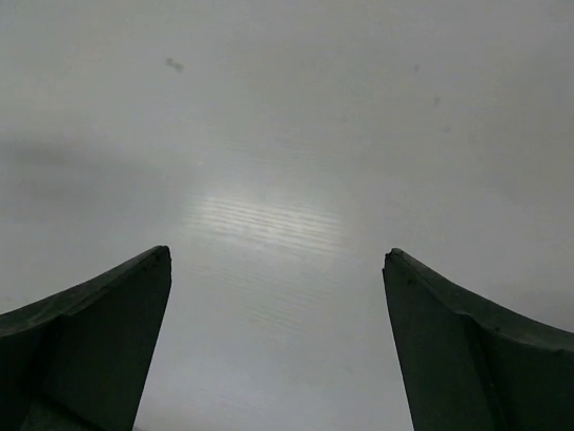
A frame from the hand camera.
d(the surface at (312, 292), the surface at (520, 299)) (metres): 0.175
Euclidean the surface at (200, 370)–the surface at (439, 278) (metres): 0.358
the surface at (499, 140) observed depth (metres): 0.350
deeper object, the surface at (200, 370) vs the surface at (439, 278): surface at (200, 370)
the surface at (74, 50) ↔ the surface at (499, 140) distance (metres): 0.503
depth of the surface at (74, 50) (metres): 0.515
